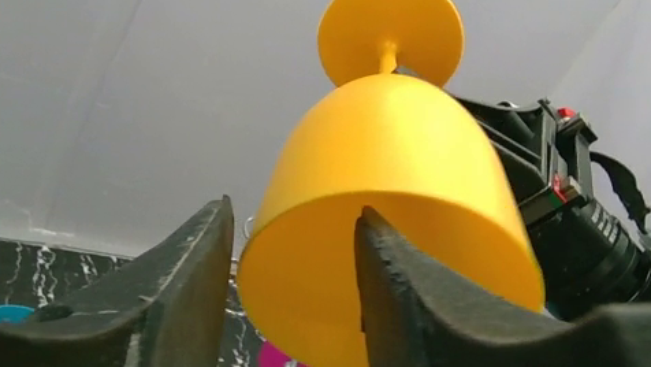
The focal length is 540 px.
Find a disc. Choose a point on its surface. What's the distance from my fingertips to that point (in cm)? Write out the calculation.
Where the fingertips would meet: at (291, 214), depth ≈ 14.9 cm
Disc: at (400, 13), depth ≈ 26.1 cm
Ahead = object depth − fingertip depth = 26.1 − 14.9 = 11.2 cm
Right of the fingertips ≈ 5.2 cm
Down from the fingertips ≈ -8.4 cm
Distance = √(ahead² + right² + down²) = √(11.2² + 5.2² + (-8.4)²) = 14.9 cm
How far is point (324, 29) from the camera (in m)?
0.277
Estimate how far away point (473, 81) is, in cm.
97.7
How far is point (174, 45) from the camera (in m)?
0.765
